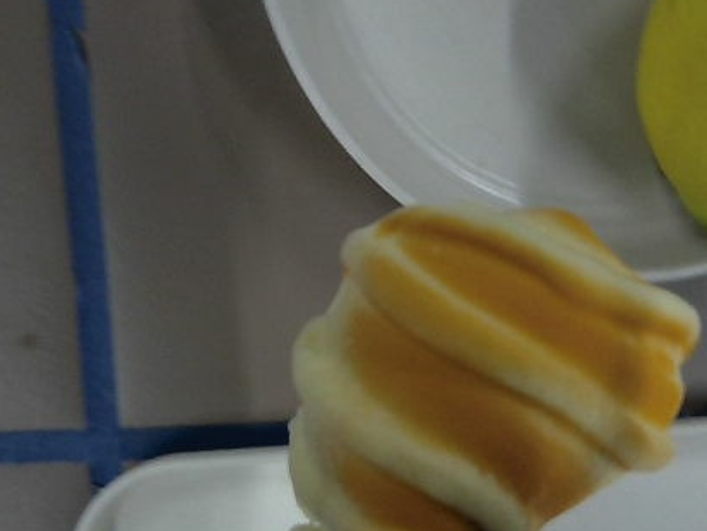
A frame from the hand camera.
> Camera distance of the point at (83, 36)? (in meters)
That's 0.222 m.
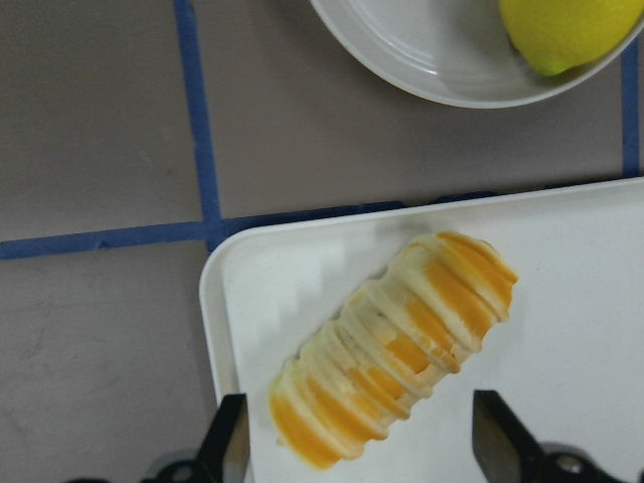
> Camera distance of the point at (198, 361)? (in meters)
That's 0.264 m.
